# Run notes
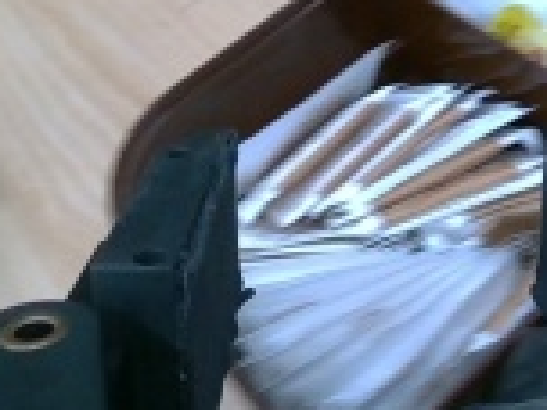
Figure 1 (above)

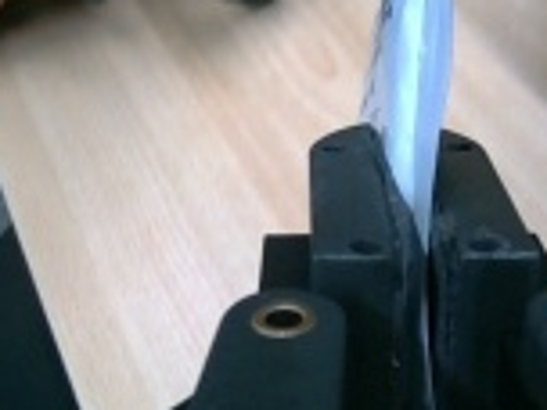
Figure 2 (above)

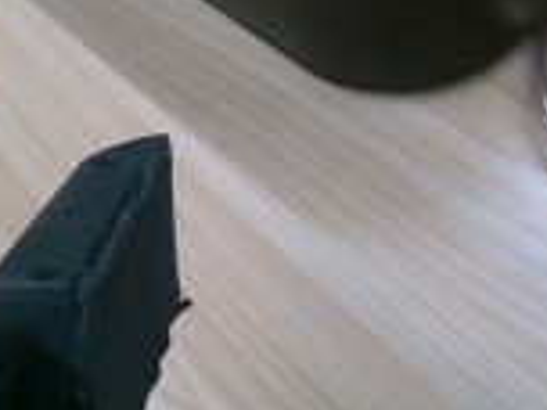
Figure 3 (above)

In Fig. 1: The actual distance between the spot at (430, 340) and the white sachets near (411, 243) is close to 1 inch.
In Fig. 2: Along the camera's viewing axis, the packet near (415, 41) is 4 inches out.
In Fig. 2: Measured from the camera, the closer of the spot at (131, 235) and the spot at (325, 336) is the spot at (325, 336).
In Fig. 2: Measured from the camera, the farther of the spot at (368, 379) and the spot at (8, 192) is the spot at (8, 192).
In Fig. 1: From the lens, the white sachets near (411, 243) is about 8 inches away.
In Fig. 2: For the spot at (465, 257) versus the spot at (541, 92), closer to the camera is the spot at (465, 257).
